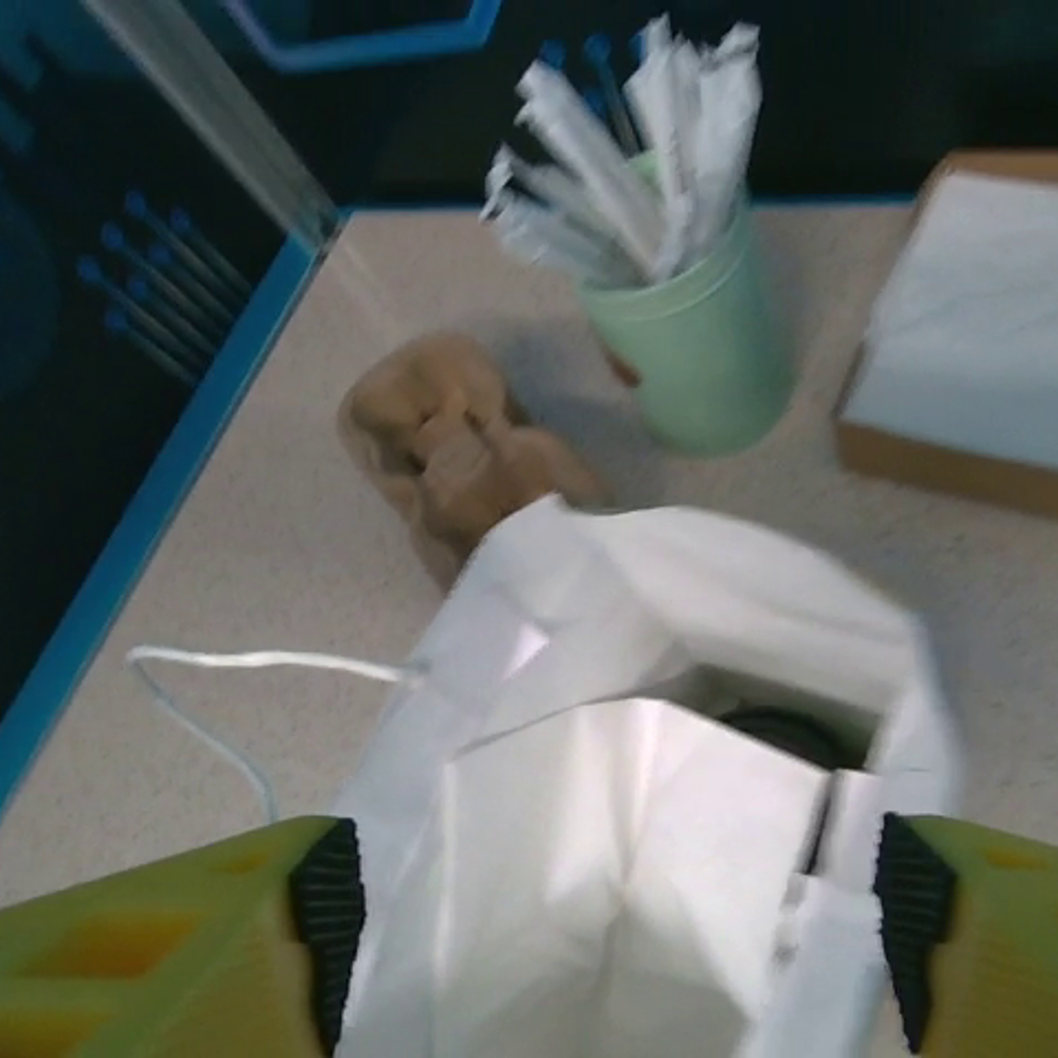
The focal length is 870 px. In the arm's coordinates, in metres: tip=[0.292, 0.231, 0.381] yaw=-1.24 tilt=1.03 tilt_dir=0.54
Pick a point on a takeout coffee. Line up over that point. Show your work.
Takeout coffee: pixel (785, 732)
Where the gripper would land: (807, 957)
Gap right in the picture ~ -0.012 m
Gap up in the picture ~ 0.087 m
Picture right, in the arm's axes = (cos(yaw), sin(yaw)) = (cos(-1.24), sin(-1.24)) = (0.325, -0.946)
Picture up, in the arm's axes = (-sin(yaw), cos(yaw)) = (0.946, 0.325)
Move = gap right * picture right + gap up * picture up = -0.012 * (0.325, -0.946) + 0.087 * (0.946, 0.325) = (0.078, 0.040) m
New position = tip + move = (0.292, 0.231) + (0.078, 0.040) = (0.370, 0.271) m
Length of the move = sqrt(0.078**2 + 0.040**2) = 0.088 m
Lined up already (within 0.02 m)? 0.088 >= 0.02, so no
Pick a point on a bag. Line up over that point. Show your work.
Bag: pixel (602, 860)
Where the gripper would land: (807, 957)
Gap right in the picture ~ -0.091 m
Gap up in the picture ~ 0.046 m
Picture right, in the arm's axes = (cos(yaw), sin(yaw)) = (cos(-1.24), sin(-1.24)) = (0.325, -0.946)
Picture up, in the arm's axes = (-sin(yaw), cos(yaw)) = (0.946, 0.325)
Move = gap right * picture right + gap up * picture up = -0.091 * (0.325, -0.946) + 0.046 * (0.946, 0.325) = (0.014, 0.101) m
New position = tip + move = (0.292, 0.231) + (0.014, 0.101) = (0.306, 0.332) m
Length of the move = sqrt(0.014**2 + 0.101**2) = 0.102 m
Lined up already (within 0.02 m)? 0.102 >= 0.02, so no
